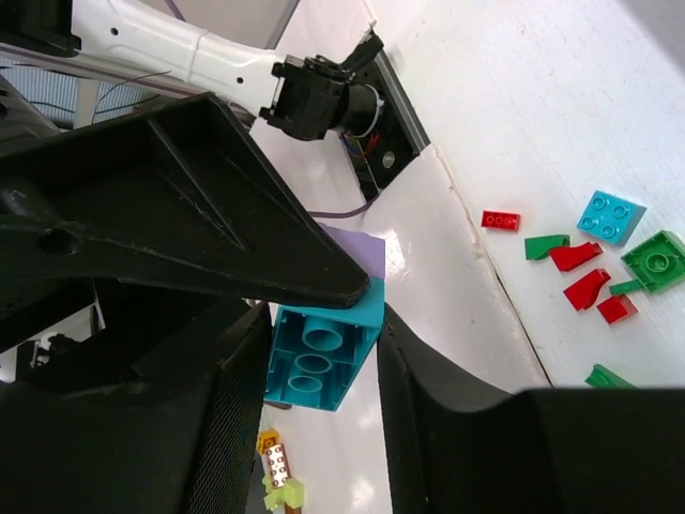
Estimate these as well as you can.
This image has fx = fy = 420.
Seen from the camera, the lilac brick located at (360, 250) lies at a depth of 14.6 centimeters.
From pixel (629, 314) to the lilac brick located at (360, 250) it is 26.1 centimeters.
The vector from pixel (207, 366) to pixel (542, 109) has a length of 38.1 centimeters.
